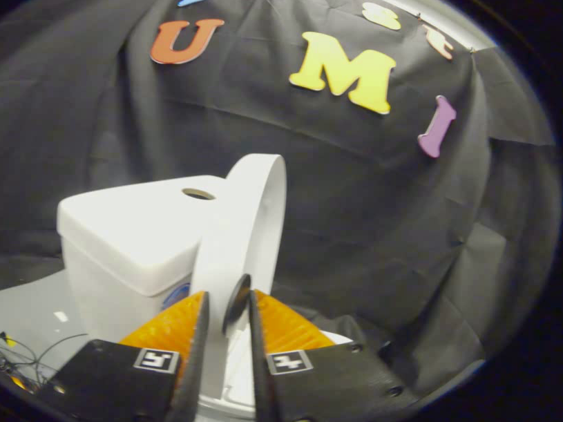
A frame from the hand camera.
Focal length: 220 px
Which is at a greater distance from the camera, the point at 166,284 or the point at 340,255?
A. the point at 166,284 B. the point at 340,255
B
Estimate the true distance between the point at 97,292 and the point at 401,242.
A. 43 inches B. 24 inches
A
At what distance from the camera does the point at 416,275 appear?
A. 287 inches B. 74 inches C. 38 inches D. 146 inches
C
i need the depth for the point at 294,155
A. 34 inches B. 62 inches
A
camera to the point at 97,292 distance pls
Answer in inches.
5 inches.
